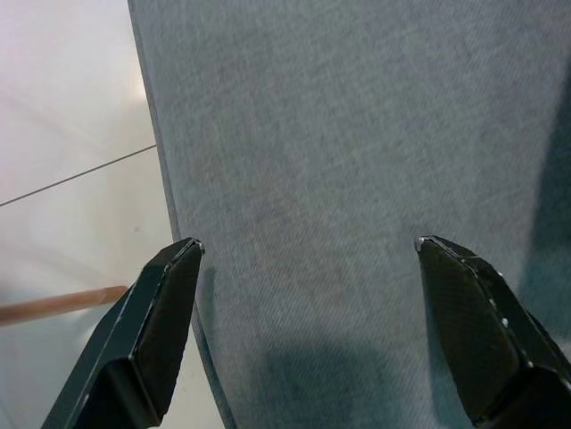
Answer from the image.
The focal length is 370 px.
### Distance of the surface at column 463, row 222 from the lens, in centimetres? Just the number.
11.7

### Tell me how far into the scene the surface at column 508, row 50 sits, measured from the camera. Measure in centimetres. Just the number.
12.5

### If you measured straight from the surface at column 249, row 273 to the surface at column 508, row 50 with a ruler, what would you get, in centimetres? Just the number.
11.9

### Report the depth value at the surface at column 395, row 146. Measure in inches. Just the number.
4.9

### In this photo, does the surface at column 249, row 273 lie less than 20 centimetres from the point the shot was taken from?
Yes

